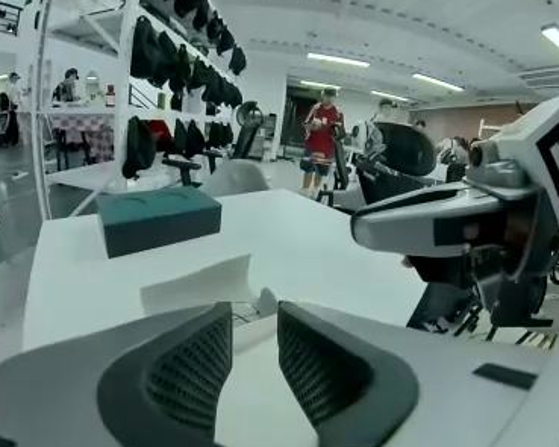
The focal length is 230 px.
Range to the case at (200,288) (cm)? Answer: 31.6 cm
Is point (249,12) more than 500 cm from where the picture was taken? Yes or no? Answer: no
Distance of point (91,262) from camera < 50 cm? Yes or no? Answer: yes
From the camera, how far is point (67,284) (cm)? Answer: 26.4 cm
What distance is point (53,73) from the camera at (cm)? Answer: 277.6 cm
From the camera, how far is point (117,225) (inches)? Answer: 13.0 in
